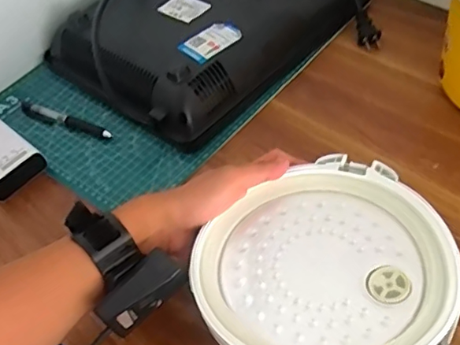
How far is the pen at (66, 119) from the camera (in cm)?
61.2
